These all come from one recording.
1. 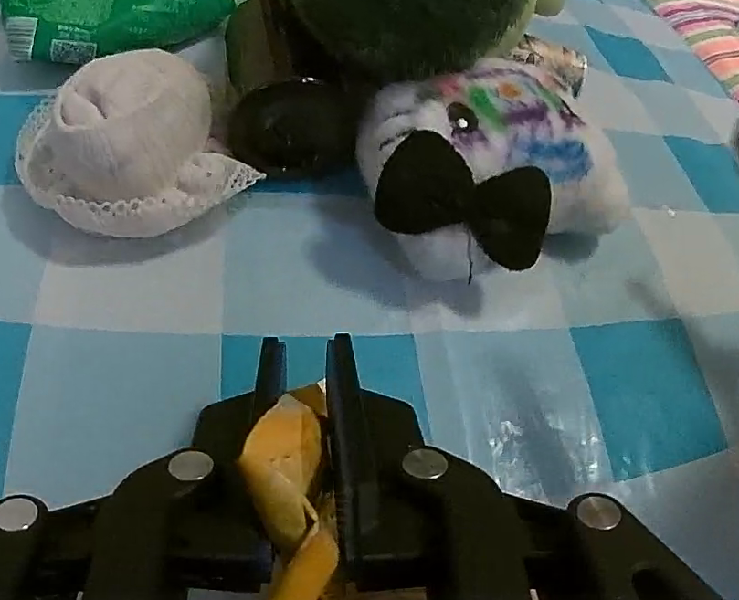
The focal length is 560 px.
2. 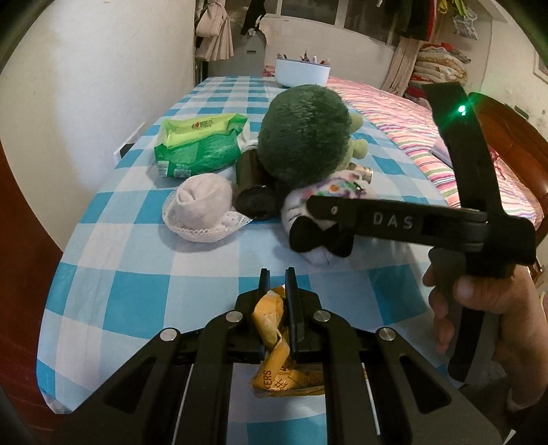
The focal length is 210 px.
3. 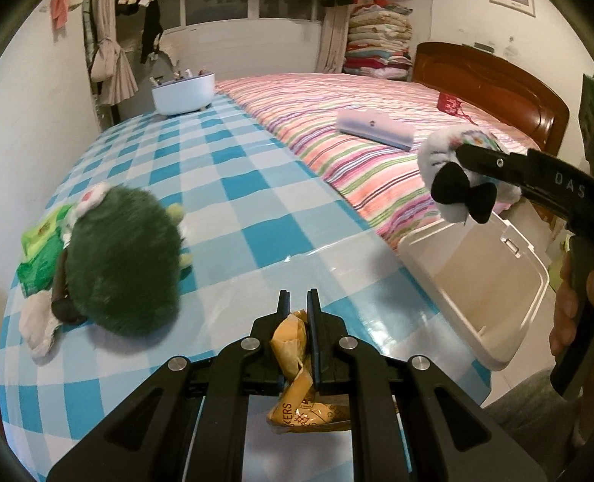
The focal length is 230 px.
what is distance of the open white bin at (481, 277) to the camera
29.2 centimeters
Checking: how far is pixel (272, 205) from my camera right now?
26.1 centimeters
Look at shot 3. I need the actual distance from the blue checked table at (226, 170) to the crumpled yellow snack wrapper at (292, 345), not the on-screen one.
30.0 centimeters
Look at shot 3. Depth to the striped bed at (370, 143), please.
38.9 centimeters
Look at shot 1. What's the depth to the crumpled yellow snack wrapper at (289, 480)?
8.0 centimeters
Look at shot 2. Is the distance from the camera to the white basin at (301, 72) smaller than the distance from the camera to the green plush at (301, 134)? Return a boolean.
false
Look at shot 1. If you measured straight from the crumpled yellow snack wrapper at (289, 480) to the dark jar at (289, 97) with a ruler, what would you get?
12.6 centimeters
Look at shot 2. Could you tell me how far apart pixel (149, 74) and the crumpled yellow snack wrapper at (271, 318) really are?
95.7 centimeters
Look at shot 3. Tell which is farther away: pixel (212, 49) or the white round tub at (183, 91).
pixel (212, 49)
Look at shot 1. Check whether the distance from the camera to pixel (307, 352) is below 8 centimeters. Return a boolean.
false
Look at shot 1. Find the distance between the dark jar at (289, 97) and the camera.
16.7 centimeters
